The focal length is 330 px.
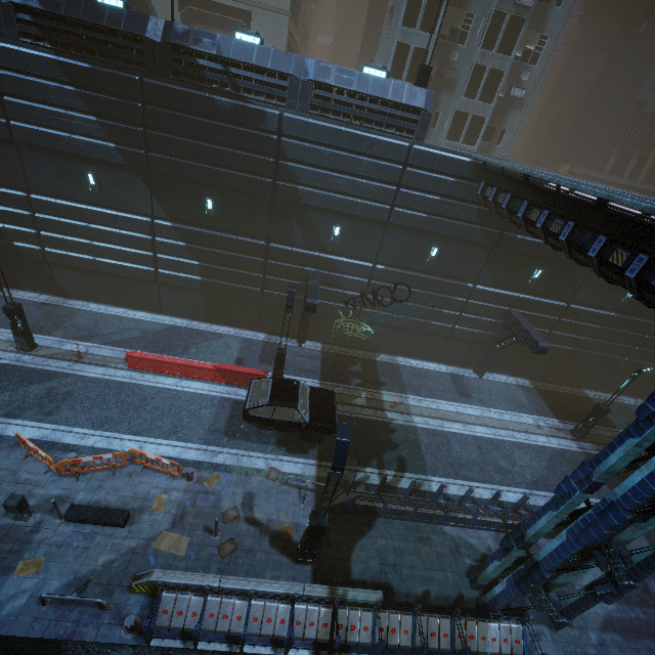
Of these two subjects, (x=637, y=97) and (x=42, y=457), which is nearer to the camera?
(x=42, y=457)

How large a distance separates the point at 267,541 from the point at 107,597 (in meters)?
4.56

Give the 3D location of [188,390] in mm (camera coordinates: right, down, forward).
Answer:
(-6689, 3036, 15797)

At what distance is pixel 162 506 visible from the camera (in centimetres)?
1134

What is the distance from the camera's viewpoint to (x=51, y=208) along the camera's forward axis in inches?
656

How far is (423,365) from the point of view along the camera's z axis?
2153 centimetres

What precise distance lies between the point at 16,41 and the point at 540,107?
2508 inches

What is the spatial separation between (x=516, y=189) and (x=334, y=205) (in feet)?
26.2

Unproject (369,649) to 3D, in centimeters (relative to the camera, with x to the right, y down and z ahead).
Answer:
(120, 908, 923)

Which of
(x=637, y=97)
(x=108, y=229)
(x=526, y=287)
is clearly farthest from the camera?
(x=637, y=97)

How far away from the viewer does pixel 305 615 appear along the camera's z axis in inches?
363

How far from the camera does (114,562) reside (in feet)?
32.2

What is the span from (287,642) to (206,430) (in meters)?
7.92

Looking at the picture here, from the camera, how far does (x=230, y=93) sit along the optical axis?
591 inches

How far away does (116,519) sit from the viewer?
34.1 feet

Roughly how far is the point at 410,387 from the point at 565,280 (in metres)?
10.7

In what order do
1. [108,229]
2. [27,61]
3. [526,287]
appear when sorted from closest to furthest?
[27,61] < [108,229] < [526,287]

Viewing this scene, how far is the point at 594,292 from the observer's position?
1920cm

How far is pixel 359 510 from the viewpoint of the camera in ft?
40.5

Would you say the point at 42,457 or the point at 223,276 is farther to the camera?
the point at 223,276

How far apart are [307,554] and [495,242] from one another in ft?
55.0

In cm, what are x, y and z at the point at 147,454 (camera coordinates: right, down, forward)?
(-647, 459, 1179)

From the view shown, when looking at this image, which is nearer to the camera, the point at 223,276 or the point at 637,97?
the point at 223,276
